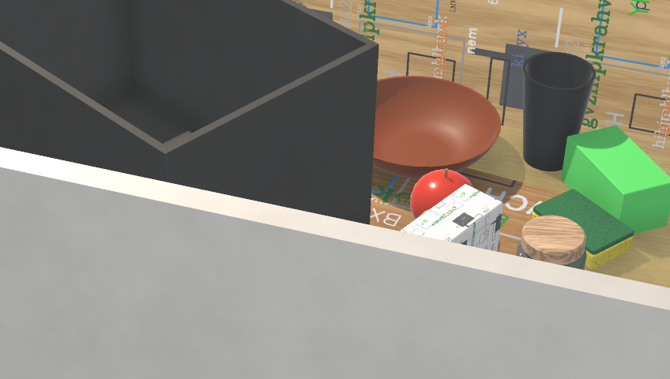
Q: Find the real distance, not the image one, between point <179, 28> and the box @ <618, 178>.
A: 0.49 m.
Q: Determine whether point <476, 223> is located at a distance greater than 0.9 m from the camera.
A: Yep.
Q: what depth is the bowl @ <430, 125> at
A: 1.62 m.
Q: Where along the depth axis is the cup @ <553, 106>, counting from the camera?
A: 1.50 m.
Q: Camera distance of the box @ <618, 178>?
A: 1.46 m.
Q: What distance is point <380, 140> from the camera at?
A: 1.59 m.
Q: Point <179, 28> vs point <492, 309>: is the first one farther from the camera?
A: Yep.
